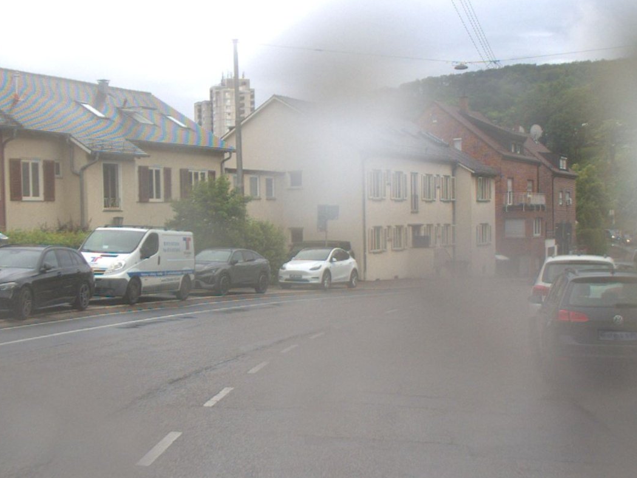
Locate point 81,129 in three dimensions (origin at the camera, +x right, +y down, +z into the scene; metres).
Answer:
(-9.32, -4.13, 38.22)

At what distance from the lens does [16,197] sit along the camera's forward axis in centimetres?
3473

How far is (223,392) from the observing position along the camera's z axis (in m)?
11.1

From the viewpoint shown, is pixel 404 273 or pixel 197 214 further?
pixel 404 273

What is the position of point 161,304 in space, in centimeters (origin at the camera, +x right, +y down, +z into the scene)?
(-436, 173, 2700)

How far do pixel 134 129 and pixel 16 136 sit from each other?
8.39 meters

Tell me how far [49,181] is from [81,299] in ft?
49.0

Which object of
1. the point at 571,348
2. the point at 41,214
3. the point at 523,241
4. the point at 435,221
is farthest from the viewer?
the point at 523,241

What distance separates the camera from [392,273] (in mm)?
53964

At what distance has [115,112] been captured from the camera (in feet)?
141

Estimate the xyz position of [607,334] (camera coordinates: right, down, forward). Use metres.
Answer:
(3.59, 1.13, 12.43)

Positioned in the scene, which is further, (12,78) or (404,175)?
(404,175)

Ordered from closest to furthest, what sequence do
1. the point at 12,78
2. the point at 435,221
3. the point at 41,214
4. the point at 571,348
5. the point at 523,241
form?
the point at 571,348 → the point at 41,214 → the point at 12,78 → the point at 435,221 → the point at 523,241

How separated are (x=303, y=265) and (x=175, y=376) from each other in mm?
25981

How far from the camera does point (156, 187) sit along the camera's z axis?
42480mm

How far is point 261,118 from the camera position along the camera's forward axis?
52.9m

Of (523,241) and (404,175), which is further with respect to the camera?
(523,241)

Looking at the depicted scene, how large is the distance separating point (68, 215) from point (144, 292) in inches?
487

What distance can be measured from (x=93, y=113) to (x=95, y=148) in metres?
4.71

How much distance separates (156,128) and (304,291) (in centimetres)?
1166

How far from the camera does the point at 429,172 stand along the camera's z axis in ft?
194

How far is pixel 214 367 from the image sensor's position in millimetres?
13508

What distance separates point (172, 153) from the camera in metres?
43.5
